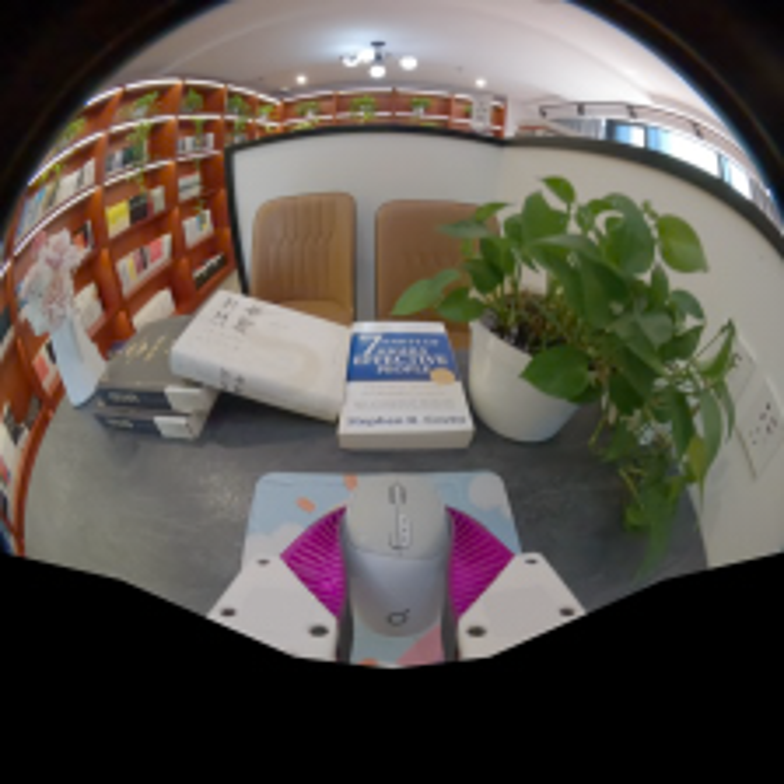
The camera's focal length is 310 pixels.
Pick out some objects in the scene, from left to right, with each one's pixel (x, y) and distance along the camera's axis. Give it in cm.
1. dark gray book: [138, 376], 30.5 cm
2. white book: [264, 351], 33.1 cm
3. light blue mouse pad: [285, 505], 27.0 cm
4. brown leather chair: [302, 246], 103.0 cm
5. white book: [404, 386], 35.5 cm
6. brown leather chair: [411, 246], 80.8 cm
7. white flower vase: [512, 407], 29.3 cm

